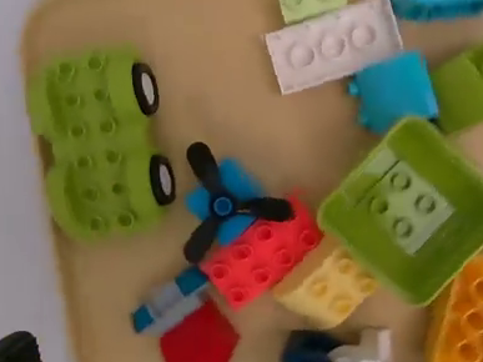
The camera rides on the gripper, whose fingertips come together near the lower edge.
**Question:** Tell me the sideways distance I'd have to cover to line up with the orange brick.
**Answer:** Right 10.1 cm

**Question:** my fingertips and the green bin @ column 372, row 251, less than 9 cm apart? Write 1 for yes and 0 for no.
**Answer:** 0

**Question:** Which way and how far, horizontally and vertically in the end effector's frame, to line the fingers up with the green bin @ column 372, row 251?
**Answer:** Right 4.6 cm / down 6.0 cm

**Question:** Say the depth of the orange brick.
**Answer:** Approximately 24.4 cm

